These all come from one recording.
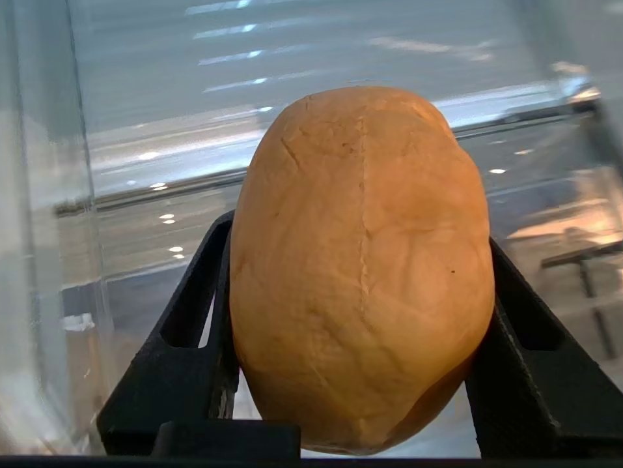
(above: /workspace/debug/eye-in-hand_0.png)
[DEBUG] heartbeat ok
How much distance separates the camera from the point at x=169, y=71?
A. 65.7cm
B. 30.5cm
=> B
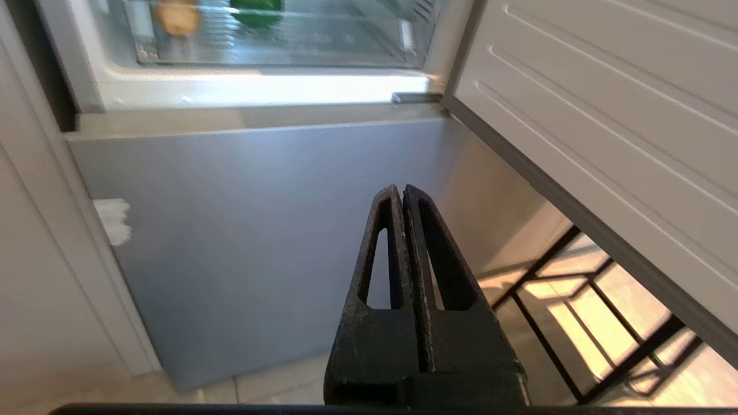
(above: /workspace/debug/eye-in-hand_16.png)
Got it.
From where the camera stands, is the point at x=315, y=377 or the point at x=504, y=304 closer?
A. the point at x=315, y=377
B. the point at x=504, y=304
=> A
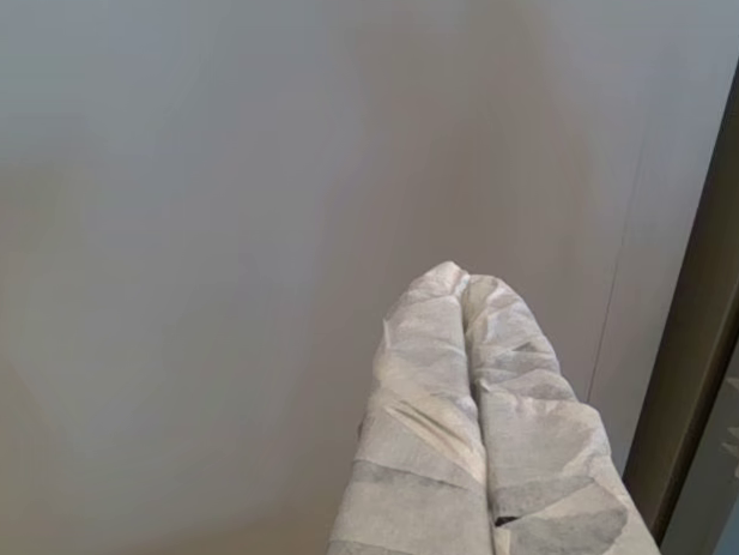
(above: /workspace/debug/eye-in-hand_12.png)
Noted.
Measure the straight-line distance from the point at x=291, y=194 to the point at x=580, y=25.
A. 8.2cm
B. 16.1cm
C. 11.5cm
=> B
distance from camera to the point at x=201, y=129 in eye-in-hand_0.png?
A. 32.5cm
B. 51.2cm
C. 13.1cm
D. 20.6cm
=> A
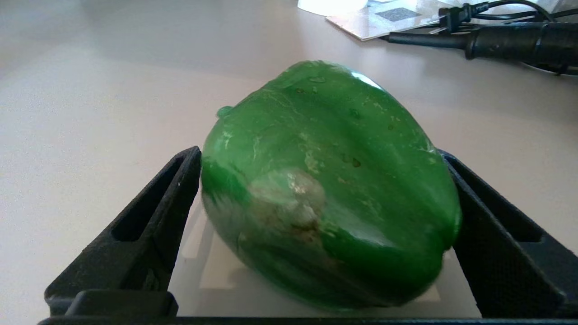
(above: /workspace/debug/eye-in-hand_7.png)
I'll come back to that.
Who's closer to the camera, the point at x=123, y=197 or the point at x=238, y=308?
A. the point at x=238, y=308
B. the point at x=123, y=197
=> A
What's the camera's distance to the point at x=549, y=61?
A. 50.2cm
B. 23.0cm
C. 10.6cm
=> B
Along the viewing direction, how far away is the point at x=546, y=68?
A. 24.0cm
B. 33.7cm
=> A
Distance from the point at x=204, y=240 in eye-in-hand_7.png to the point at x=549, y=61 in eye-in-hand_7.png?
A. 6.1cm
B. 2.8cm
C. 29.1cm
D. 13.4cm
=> C
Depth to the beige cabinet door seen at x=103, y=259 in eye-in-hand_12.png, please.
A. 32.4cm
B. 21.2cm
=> A
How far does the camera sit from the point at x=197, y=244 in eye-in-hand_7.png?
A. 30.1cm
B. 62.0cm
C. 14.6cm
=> C
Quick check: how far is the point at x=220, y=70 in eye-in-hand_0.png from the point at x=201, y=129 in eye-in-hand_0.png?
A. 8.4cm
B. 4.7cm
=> B
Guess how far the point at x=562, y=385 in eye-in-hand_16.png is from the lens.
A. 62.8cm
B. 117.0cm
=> B
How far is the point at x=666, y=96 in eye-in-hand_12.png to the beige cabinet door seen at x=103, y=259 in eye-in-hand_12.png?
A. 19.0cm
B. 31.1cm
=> B
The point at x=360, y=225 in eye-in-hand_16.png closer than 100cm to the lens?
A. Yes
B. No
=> A
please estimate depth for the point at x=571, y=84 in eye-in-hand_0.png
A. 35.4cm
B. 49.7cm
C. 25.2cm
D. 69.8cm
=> A
